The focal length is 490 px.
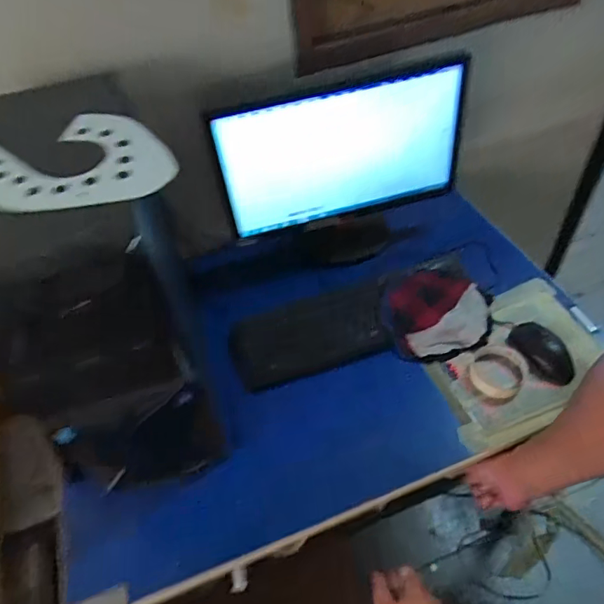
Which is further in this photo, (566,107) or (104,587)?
(566,107)

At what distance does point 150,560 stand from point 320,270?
58.6 centimetres

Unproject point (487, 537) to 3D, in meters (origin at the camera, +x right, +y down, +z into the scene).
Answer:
(0.519, 0.661, 1.364)

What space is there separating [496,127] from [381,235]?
38.5 cm

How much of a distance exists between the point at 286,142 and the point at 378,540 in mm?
1114

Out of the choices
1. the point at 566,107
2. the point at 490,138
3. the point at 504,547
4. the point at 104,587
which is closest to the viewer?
the point at 104,587

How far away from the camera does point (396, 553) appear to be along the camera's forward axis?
1.353 m

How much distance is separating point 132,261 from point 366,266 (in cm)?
62.8

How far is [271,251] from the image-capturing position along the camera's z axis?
3.133 feet

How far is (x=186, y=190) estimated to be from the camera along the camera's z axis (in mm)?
795

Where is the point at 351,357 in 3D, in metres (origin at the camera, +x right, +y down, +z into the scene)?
(0.085, 0.096, 0.836)

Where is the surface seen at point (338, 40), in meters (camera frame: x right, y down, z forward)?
(0.063, -0.456, 0.849)

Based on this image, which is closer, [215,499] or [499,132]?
[215,499]

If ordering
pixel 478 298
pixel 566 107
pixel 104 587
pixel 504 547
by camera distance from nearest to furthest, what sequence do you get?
1. pixel 104 587
2. pixel 478 298
3. pixel 566 107
4. pixel 504 547

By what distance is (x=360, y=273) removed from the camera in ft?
3.338

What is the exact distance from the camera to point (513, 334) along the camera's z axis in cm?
82.6

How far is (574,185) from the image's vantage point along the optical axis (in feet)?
4.799

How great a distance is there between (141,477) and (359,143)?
64.8cm

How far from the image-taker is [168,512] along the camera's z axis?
73.3 centimetres

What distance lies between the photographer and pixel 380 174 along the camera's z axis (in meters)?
0.919

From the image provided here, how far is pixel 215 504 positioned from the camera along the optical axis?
764 millimetres

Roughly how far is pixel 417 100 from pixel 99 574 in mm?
883

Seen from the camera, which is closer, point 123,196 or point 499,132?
point 123,196
